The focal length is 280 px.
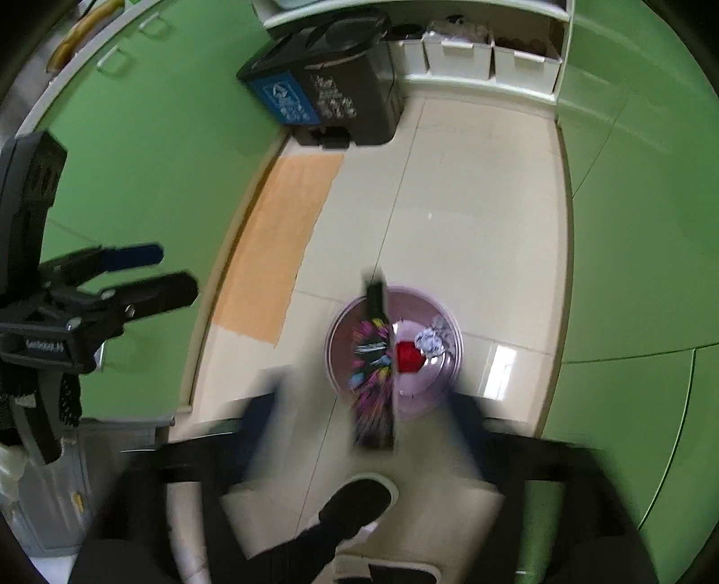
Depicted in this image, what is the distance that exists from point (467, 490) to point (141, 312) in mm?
664

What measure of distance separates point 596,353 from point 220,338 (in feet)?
3.000

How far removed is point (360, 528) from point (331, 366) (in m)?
0.440

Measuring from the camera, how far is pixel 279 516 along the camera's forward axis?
59.0 centimetres

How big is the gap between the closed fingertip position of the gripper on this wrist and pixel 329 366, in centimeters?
30.5

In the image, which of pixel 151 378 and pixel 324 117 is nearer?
pixel 151 378

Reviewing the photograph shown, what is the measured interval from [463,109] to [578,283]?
667 mm

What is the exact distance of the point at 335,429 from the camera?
60.7 cm

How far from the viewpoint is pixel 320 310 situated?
68.4cm

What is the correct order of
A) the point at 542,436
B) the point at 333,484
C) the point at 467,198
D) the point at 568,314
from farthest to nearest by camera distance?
the point at 467,198 → the point at 333,484 → the point at 568,314 → the point at 542,436

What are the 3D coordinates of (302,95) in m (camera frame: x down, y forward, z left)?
(-0.569, 0.582, 0.159)

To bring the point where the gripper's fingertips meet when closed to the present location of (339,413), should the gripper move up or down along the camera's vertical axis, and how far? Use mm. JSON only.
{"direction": "down", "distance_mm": 219}

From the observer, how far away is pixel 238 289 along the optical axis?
30.52 inches

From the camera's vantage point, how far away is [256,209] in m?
0.827

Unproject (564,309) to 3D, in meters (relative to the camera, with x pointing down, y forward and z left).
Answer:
(0.012, 0.514, -0.472)

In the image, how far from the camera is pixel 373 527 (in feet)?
1.701

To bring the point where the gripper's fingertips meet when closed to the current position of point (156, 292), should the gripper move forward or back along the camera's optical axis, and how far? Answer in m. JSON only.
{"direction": "back", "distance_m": 0.026}

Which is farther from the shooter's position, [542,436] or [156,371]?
[156,371]

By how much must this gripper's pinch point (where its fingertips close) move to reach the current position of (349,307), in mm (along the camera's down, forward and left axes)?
(-32, 310, 19)

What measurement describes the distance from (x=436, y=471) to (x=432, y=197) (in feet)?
2.190

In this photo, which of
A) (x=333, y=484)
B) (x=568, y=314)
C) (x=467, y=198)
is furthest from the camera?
(x=467, y=198)

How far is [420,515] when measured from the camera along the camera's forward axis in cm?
49.9

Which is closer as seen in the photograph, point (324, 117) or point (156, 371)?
point (156, 371)

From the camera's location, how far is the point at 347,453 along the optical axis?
0.586 meters

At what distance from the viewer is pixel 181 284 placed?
0.376 ft

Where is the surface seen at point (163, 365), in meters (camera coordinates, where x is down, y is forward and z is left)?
(0.175, 0.626, 0.563)

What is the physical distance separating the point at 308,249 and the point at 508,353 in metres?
0.567
